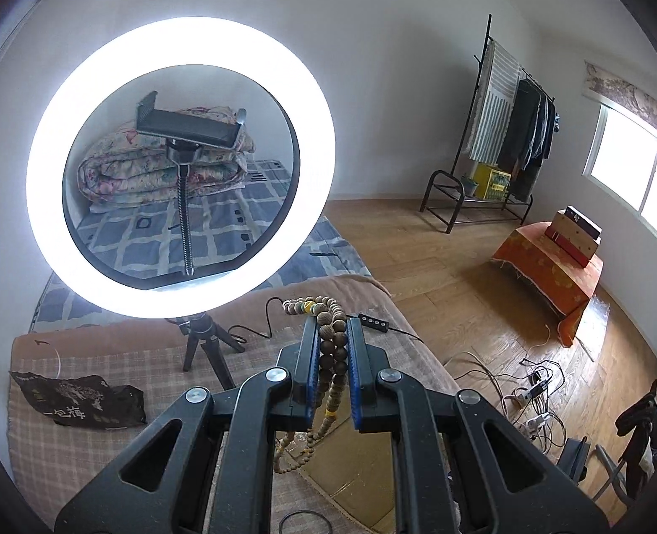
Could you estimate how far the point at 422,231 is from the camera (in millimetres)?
1638

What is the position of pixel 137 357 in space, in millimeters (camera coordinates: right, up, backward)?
(-357, -172, -366)

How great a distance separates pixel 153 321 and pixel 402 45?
75.85 inches

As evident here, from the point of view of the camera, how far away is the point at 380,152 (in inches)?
66.74

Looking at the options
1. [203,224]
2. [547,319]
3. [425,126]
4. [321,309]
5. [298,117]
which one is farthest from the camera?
[425,126]

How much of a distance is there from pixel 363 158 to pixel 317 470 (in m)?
1.77

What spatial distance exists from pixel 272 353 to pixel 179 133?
0.40 meters

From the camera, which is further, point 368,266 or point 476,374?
point 368,266

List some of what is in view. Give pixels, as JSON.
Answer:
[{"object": "long brown wooden bead necklace", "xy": [332, 355]}]

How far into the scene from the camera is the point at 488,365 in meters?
0.85

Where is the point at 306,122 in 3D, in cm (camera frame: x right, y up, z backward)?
(-1.6, 10.4, -16.6)

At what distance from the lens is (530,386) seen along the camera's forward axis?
0.76 meters

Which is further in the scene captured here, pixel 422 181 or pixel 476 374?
pixel 422 181

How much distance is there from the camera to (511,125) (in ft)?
4.75

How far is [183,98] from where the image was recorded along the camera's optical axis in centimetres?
96.3

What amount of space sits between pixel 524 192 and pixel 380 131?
4.893ft

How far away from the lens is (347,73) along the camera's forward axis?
123.6 cm

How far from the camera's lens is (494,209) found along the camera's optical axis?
2.38m
